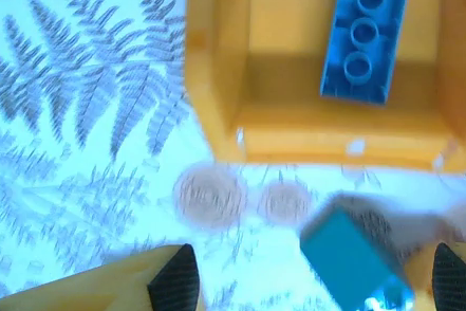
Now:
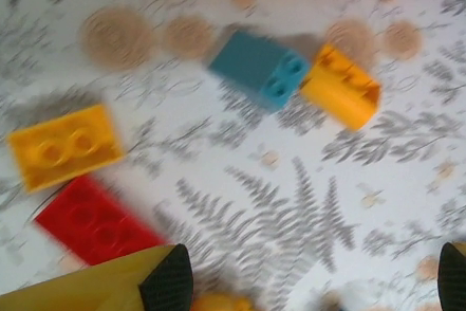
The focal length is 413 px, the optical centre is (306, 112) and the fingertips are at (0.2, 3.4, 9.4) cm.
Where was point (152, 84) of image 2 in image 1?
[241, 246]
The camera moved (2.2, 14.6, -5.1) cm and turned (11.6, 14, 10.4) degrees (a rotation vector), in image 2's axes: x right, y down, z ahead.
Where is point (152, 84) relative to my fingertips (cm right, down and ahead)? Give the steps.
Same point in image 1: (241, 246)
Lens distortion: small
Without the rotation = (241, 246) rotated by (-11.6, -14, -10.4) degrees = (158, 382)
Disparity in y = 382 - 84 = 298 px
Pixels from centre = 382 - 112 = 270 px
Depth = (focal length * move down - pixels from centre * move ahead) / disparity = (413 * 14.6 - 270 * (-5.1)) / 298 = (6029.8 - (-1377)) / 298 = 7406.8 / 298 = 24.9 cm
Right of the camera = (x - centre x) * depth / focal length = (152 - 306) * 24.9 / 413 = -9.3 cm
Down from the camera = (y - centre y) * depth / focal length = (84 - 112) * 24.9 / 413 = -1.7 cm
Offset = (right, down, depth) - fingertips = (-9.3, -1.7, 24.9) - (0.2, 3.4, 9.4) = (-9.5, -5.1, 15.5) cm
Is that point where the fingertips would close? no
